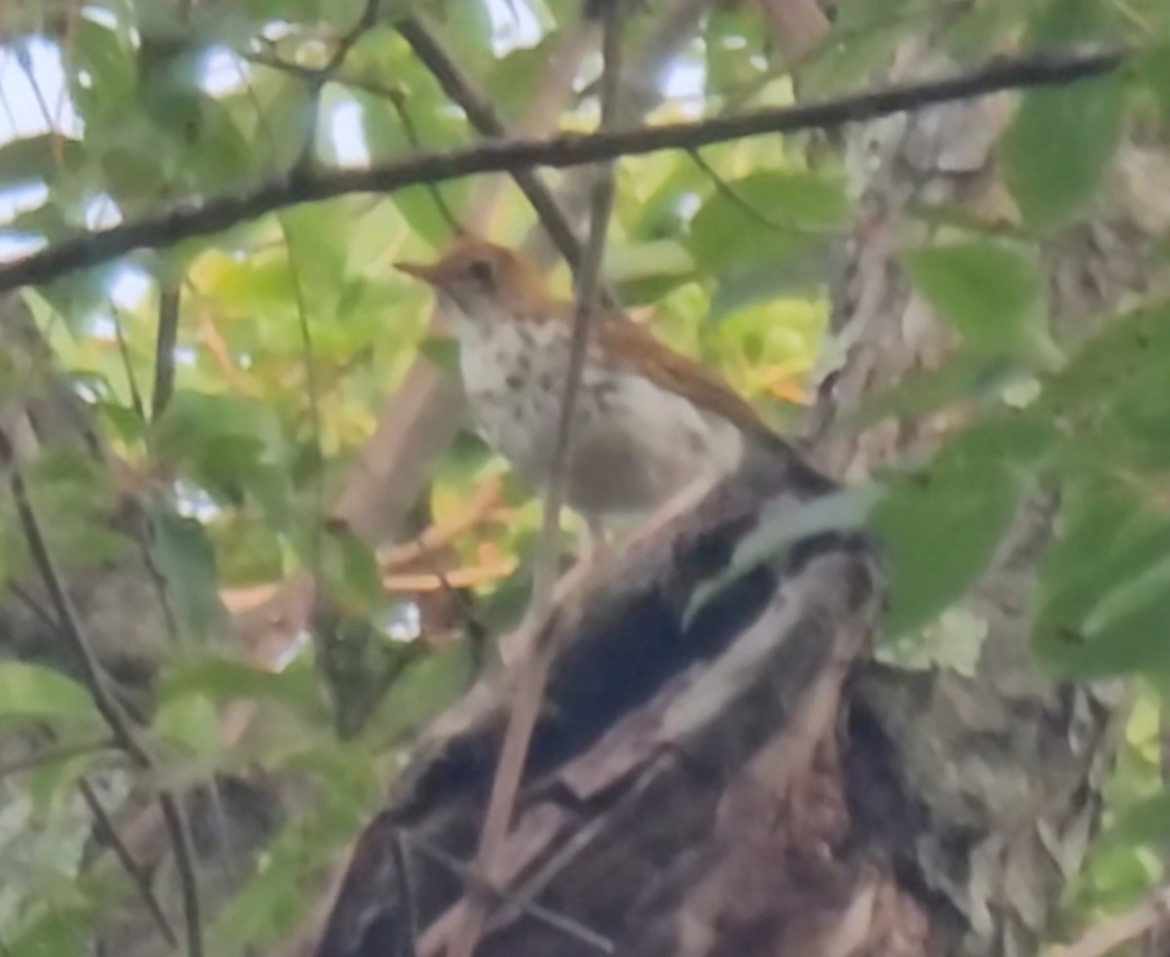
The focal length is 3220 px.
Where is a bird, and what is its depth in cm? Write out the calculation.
Location: (616, 399)
Opposite edges: (396, 265), (817, 491)
Apparent size = √((817 − 396)² + (491 − 265)²) = 478 px
Real size ≈ 18.0 cm
Depth = focal length × real size / apparent size = 3220 × 18.0 / 478 = 121.3 cm
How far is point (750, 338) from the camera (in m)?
1.19
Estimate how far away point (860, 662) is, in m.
0.89
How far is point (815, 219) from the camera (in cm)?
77.8
